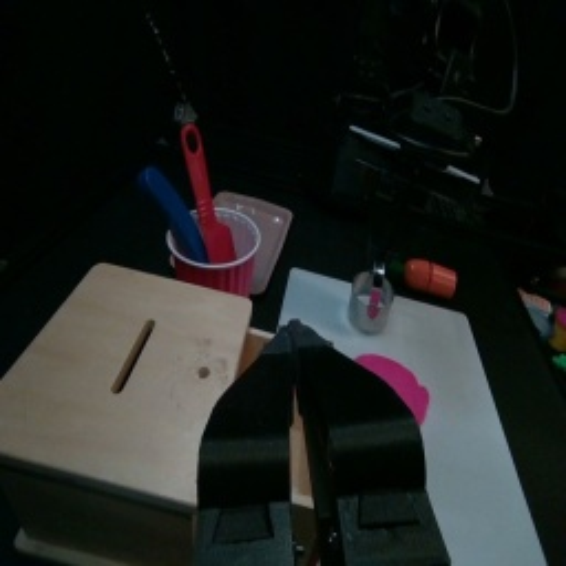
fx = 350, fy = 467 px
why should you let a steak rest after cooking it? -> resting helps the meat hold onto its juices when you slice it.
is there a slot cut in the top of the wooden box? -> yes, a long narrow one
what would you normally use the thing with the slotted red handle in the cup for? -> probably scraping or spreading, like a spatula
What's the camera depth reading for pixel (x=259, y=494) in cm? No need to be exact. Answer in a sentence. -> Pixel (x=259, y=494) sits 7 cm from the camera.
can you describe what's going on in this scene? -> a black gripper reaches over a dark table, next to a light wooden box with a slot in its lid. to the right is a white board with a flat pink blob and a small clear container on it. behind the box, a pinkish-red cup holds a red utensil and a blue one.
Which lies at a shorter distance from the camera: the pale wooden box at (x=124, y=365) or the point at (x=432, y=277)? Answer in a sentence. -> Looking at the pale wooden box at (x=124, y=365) and the point at (x=432, y=277), what sits nearer the lens is the pale wooden box.
